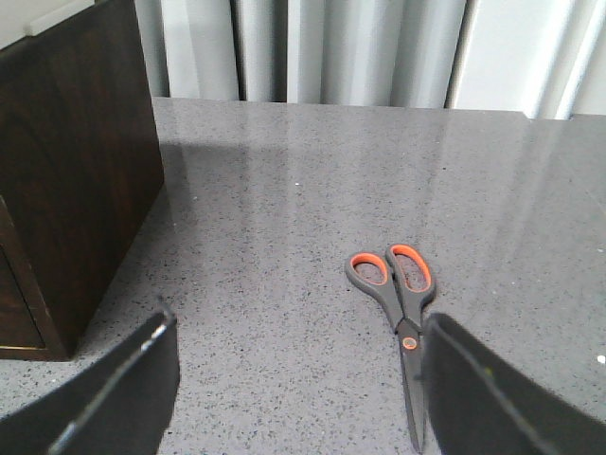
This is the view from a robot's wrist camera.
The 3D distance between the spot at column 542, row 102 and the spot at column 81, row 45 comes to 0.641 m.
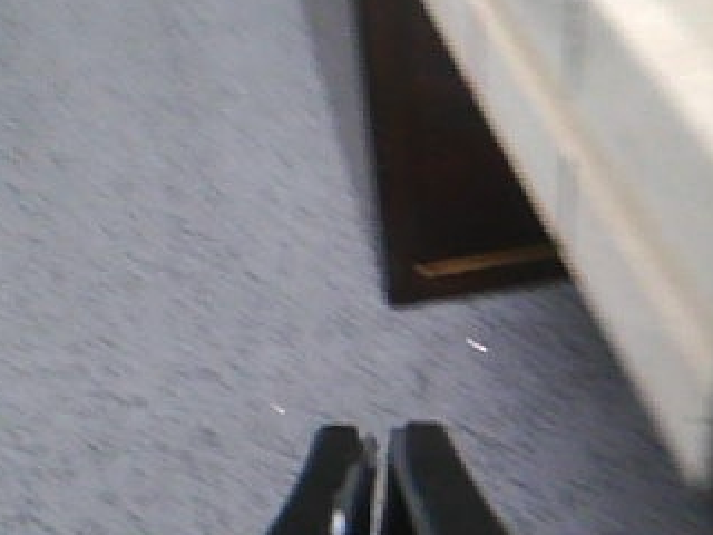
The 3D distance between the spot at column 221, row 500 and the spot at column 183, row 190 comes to 0.149 m.
